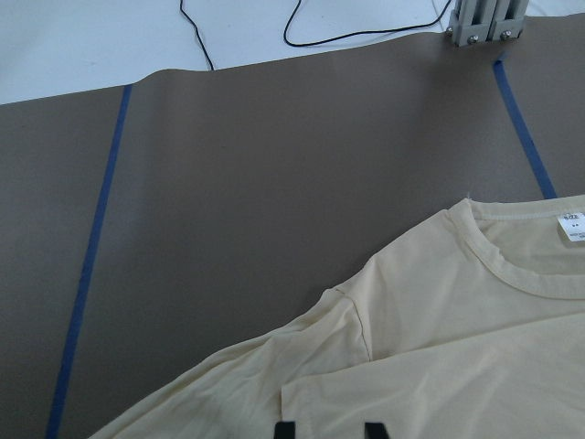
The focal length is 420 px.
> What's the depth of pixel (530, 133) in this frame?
37.7 cm
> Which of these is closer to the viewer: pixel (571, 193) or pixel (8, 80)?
Pixel (571, 193)
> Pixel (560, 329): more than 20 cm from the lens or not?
Yes
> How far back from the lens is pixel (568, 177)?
34.9 cm
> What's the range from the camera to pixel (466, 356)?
29.2 cm
